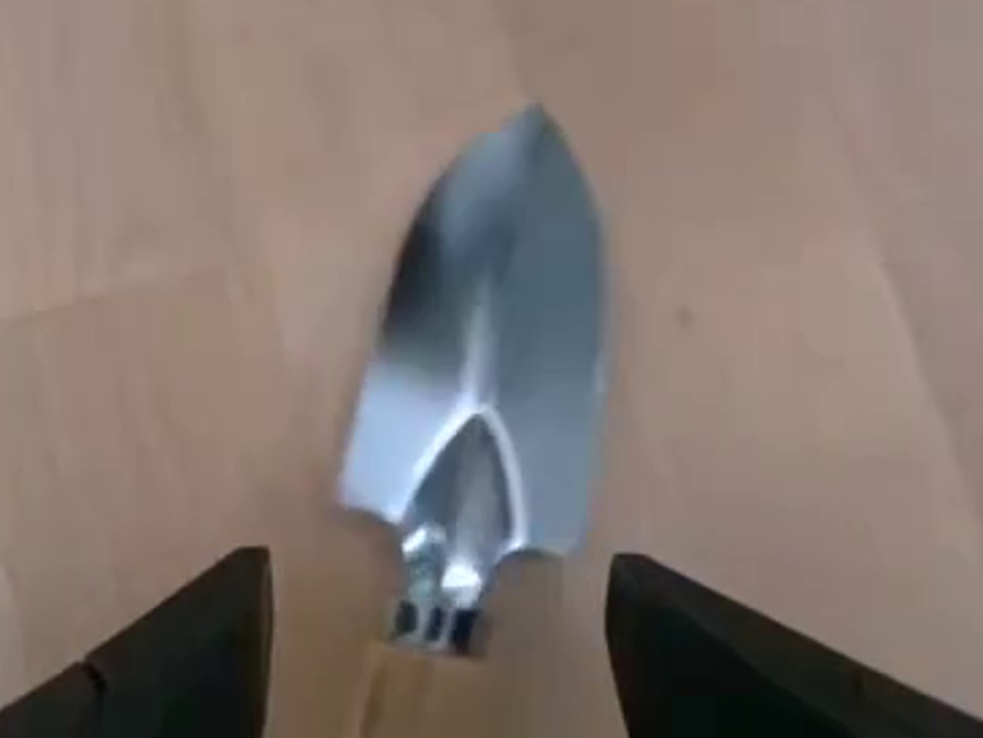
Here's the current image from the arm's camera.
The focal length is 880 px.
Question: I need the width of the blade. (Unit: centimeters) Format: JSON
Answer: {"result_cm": 3.3}

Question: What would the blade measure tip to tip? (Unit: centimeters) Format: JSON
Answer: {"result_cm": 7.3}

